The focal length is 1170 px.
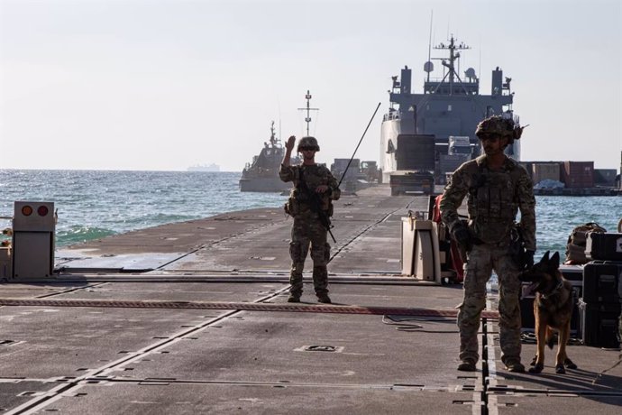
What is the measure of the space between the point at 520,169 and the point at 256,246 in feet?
59.3

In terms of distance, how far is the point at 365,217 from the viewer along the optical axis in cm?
4659

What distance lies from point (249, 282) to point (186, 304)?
12.1ft

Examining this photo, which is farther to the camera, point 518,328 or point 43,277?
point 43,277

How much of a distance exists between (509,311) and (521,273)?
344 millimetres

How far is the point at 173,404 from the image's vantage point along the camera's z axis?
755cm

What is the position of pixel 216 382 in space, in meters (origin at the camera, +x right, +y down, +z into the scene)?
(-0.68, 1.26, 8.40)

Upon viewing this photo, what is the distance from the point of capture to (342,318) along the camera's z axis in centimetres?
1255

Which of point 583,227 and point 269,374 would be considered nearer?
point 269,374

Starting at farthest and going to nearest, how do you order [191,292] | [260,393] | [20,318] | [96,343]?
[191,292] > [20,318] > [96,343] > [260,393]

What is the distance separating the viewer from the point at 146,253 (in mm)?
24125

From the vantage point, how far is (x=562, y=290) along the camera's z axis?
931cm

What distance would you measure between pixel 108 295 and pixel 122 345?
15.8ft

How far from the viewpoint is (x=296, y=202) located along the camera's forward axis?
45.8 feet

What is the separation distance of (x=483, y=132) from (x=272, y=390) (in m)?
2.74

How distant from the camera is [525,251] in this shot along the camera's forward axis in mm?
9367

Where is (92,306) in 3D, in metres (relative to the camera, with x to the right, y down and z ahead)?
(-2.50, 1.13, 13.38)

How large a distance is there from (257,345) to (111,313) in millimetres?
2920

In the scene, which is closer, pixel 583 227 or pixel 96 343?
pixel 96 343

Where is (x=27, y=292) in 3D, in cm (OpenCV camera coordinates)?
(-367, 110, 1518)

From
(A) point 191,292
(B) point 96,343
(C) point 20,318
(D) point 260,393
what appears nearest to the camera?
(D) point 260,393

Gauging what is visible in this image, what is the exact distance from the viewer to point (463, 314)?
9.39 metres

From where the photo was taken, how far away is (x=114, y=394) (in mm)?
7844
